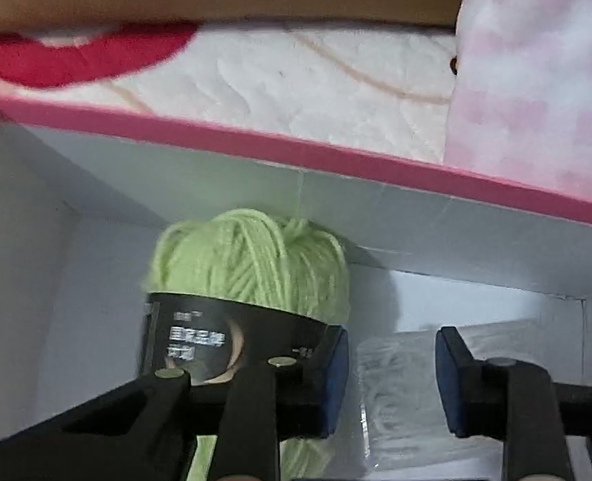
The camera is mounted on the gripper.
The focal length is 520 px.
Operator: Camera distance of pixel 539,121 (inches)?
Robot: 7.3 in
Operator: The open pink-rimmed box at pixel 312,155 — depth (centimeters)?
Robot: 15.8 cm
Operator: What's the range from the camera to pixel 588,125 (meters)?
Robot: 0.177 m
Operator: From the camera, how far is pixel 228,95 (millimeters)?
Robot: 272 mm
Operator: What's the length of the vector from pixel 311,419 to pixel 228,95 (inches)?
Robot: 8.2 in
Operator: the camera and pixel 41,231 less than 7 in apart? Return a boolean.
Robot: false
